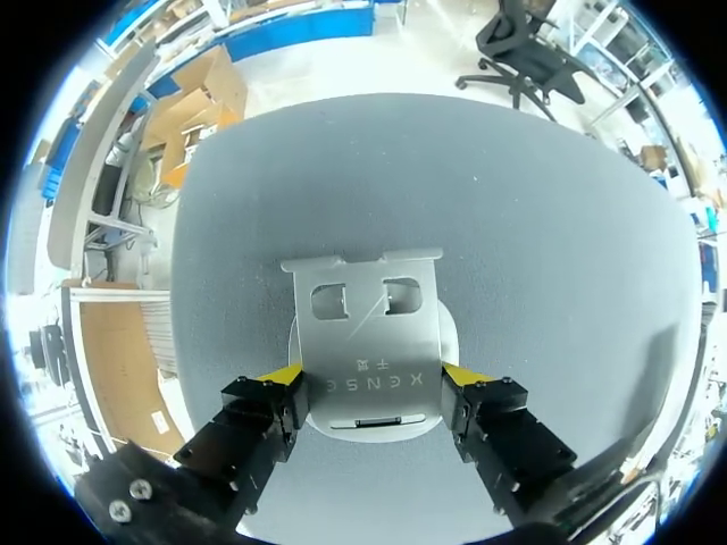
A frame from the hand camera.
Before I do anything, I need to know how wide the stand seen at (366,324) is. Tell me briefly.
=> Close to 0.064m.
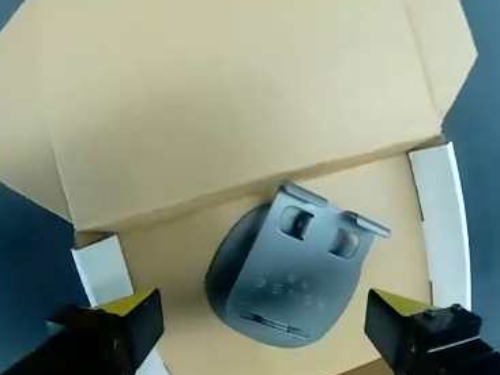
Before I do anything, I need to know how wide the phone stand seen at (285,273) is. Tell me briefly.
=> Close to 0.079m.
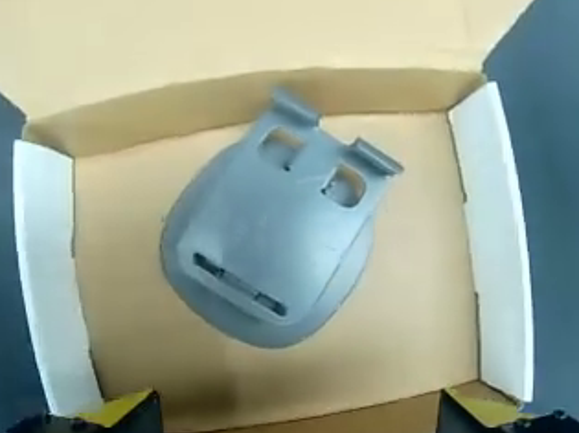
Before I do anything, I need to know how wide the grey metal phone stand seen at (267,241) is. Tell me briefly.
=> Close to 0.086m.
